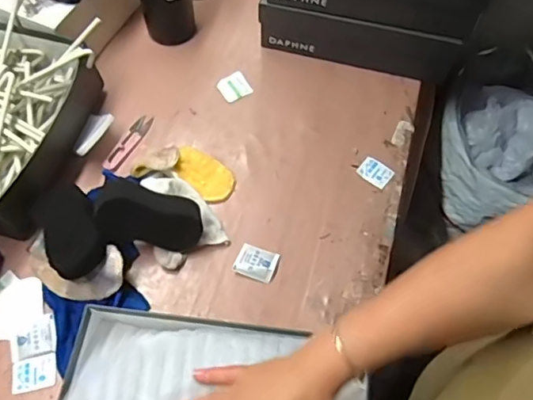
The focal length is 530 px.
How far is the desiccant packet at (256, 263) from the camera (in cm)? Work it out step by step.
Edge pixels: (236, 257), (276, 271)
Real span: about 5.3 cm
Apparent span = sqrt((276 - 236)^2 + (271 - 257)^2) = 42 px
Depth = focal length * real span / apparent span = 530 * 5.3 / 42 = 66.9 cm
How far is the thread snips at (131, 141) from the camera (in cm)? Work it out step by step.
Edge pixels: (148, 116), (103, 174)
Real span: about 10.3 cm
Apparent span = sqrt((148 - 103)^2 + (174 - 116)^2) = 73 px
Depth = focal length * real span / apparent span = 530 * 10.3 / 73 = 74.8 cm
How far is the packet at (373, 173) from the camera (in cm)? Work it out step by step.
Edge pixels: (361, 163), (388, 182)
Real span: about 4.7 cm
Apparent span = sqrt((388 - 361)^2 + (182 - 163)^2) = 33 px
Depth = focal length * real span / apparent span = 530 * 4.7 / 33 = 75.5 cm
